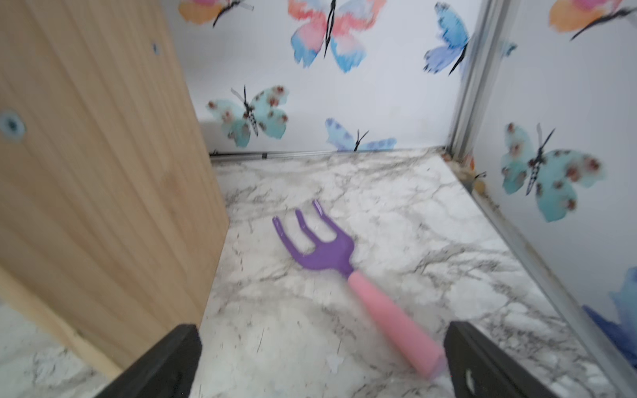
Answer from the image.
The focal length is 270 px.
Quick one: the purple fork seen at (320, 250) or pixel (54, 260), which is farther out from the camera?
=> My answer is the purple fork seen at (320, 250).
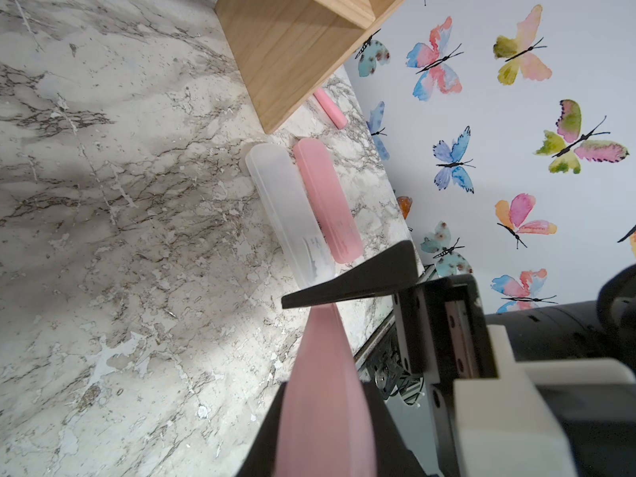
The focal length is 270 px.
Quick one: the pink table case seen at (328, 202) or pixel (170, 414), which is farther out from the camera?
=> My answer is the pink table case seen at (328, 202).
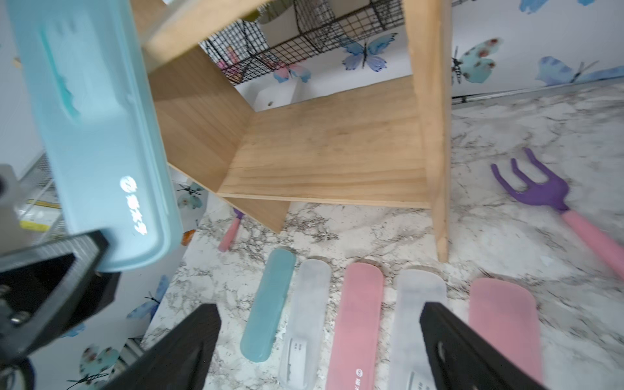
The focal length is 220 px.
Quick one: pixel (475, 21) or pixel (571, 182), which is farther out from the camera?
=> My answer is pixel (475, 21).
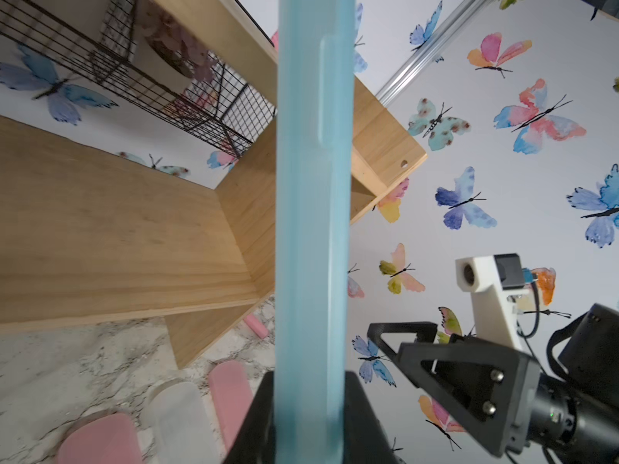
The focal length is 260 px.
Quick one: pixel (219, 195) or pixel (451, 264), which is farther out from the camera?
=> My answer is pixel (451, 264).
